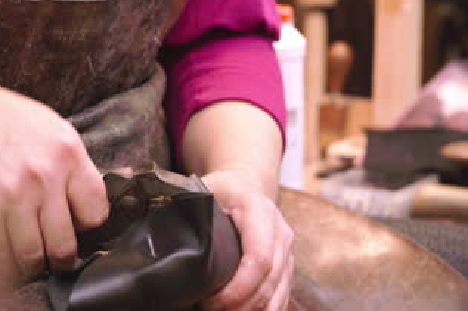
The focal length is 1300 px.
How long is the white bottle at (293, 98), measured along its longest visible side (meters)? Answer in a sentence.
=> End to end, the white bottle at (293, 98) spans about 0.20 meters.
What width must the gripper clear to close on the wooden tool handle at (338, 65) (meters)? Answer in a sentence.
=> The span of the wooden tool handle at (338, 65) from edge to edge is 0.04 meters.
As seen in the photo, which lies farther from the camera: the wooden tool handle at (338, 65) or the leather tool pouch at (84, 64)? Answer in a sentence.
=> Of the wooden tool handle at (338, 65) and the leather tool pouch at (84, 64), the one sitting further away is the wooden tool handle.
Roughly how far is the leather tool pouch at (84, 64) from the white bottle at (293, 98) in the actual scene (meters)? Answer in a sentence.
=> As the crow flies, the leather tool pouch at (84, 64) to the white bottle at (293, 98) is 0.42 meters.
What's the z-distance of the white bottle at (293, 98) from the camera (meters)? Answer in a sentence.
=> The camera sees the white bottle at (293, 98) at a depth of 1.45 meters.
